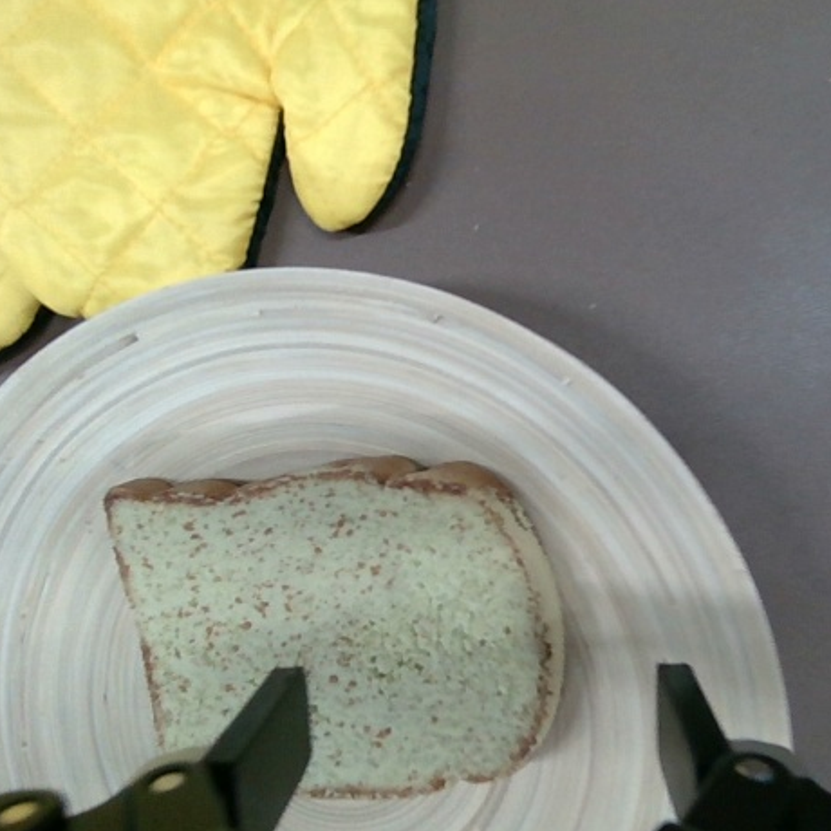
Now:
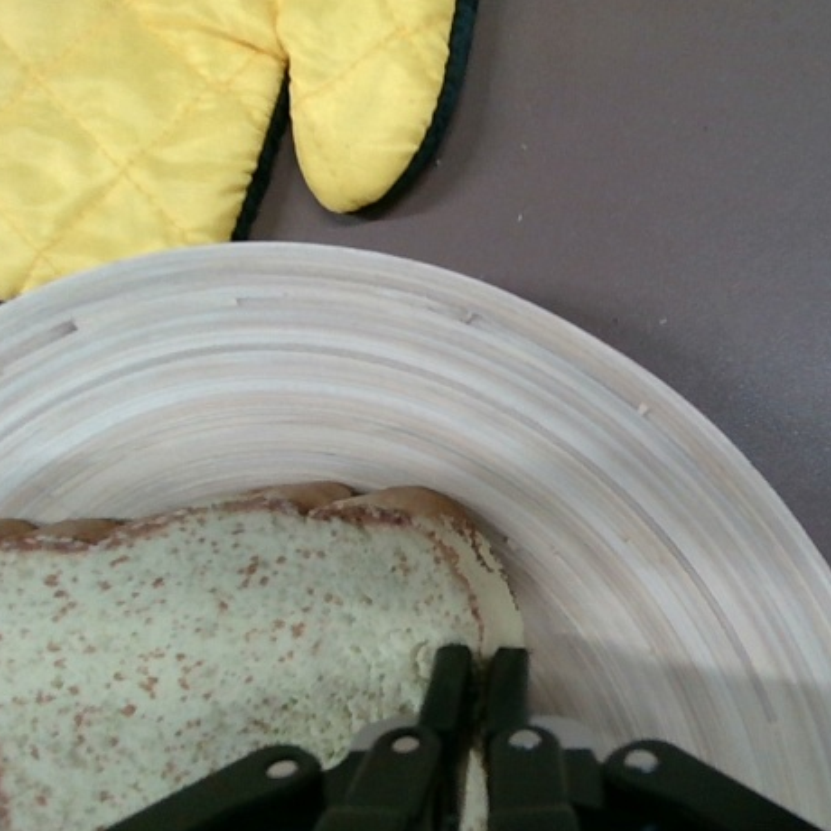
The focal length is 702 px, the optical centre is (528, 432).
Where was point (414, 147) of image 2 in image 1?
[388, 178]
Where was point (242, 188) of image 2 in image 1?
[253, 215]
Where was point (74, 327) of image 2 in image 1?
[136, 338]
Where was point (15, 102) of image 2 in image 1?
[67, 156]
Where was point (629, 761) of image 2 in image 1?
on the gripper
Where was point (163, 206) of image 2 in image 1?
[191, 234]
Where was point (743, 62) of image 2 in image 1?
[647, 92]
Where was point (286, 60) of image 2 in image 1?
[280, 108]
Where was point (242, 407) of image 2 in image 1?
[269, 392]
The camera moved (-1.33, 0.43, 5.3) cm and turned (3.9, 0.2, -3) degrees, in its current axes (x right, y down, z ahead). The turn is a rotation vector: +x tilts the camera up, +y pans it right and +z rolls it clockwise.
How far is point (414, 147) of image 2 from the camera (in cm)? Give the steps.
In image 1: (388, 178)
Lens distortion: small
Without the rotation = (388, 178) rotated by (-3.9, -0.2, 3) degrees = (401, 224)
Shift in y = 224 - 147 = 77 px
Pixels from centre = 224 - 432 = -208 px
Depth = (focal length * move down - pixels from centre * move ahead) / shift = (702 * 0.43 - (-208) * 5.3) / 77 = (301.86 - (-1102.4)) / 77 = 1404.26 / 77 = 18.2 cm
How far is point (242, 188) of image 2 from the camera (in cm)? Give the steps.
In image 1: (253, 215)
Lens distortion: small
Without the rotation = (253, 215) rotated by (-3.9, -0.2, 3) degrees = (266, 252)
Shift in y = 252 - 188 = 64 px
Pixels from centre = 252 - 432 = -180 px
Depth = (focal length * move down - pixels from centre * move ahead) / shift = (702 * 0.43 - (-180) * 5.3) / 64 = (301.86 - (-954)) / 64 = 1255.86 / 64 = 19.6 cm
